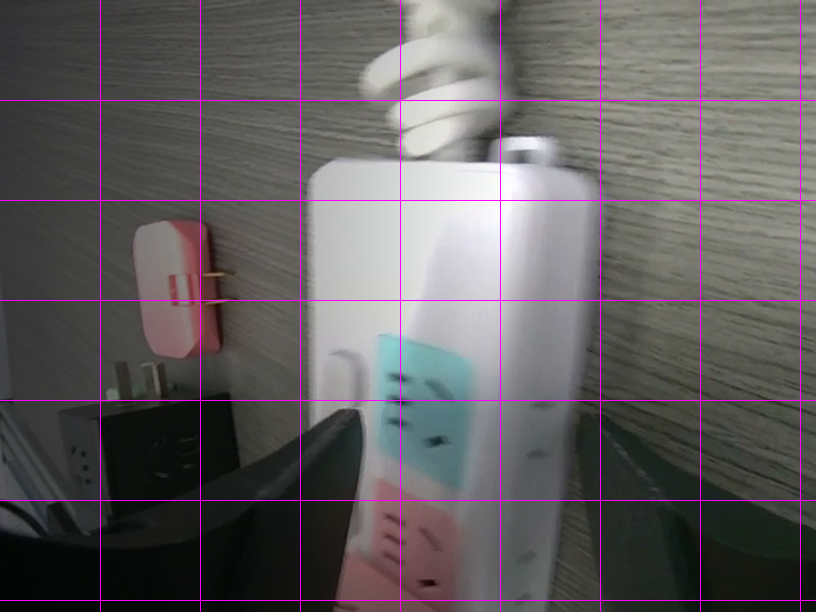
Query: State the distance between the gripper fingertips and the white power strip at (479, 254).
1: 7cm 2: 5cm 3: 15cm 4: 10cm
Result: 2: 5cm
